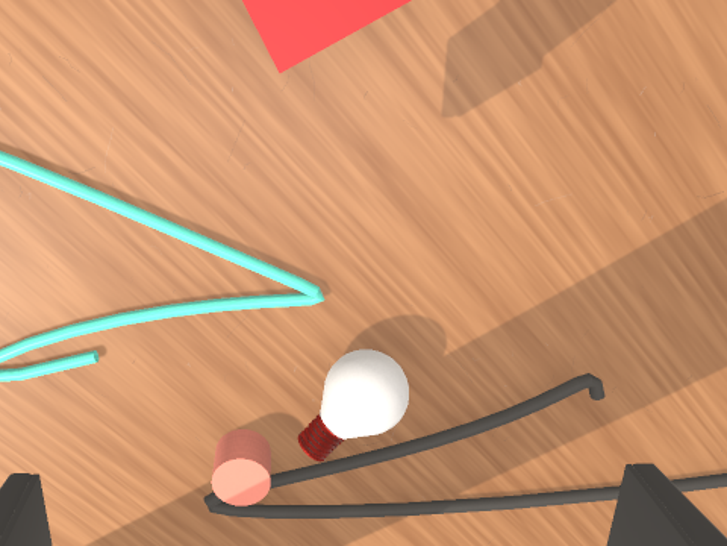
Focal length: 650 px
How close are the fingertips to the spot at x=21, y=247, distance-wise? 6.4 in away.
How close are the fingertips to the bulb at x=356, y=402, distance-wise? 4.3 in away.
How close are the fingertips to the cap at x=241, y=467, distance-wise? 5.4 in away.
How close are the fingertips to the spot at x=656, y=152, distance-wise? 7.1 in away.
